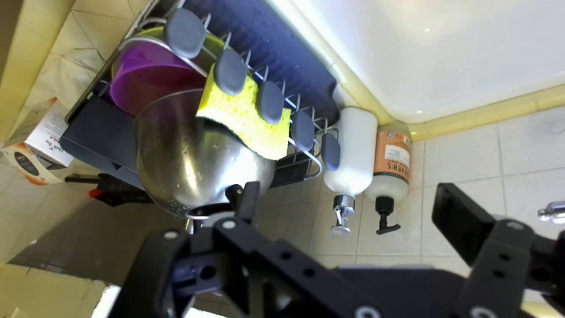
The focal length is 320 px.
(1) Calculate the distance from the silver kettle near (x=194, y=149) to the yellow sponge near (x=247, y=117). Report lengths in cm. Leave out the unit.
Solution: 7.3
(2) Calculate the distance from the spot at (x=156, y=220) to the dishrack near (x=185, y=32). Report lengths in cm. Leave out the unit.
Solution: 108.8
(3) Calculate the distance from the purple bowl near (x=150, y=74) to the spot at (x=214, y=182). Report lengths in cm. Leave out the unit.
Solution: 15.7
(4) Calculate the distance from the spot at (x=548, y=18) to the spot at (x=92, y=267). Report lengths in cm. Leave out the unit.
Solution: 142.4
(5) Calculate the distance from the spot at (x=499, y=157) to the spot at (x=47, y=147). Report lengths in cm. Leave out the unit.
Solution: 84.4
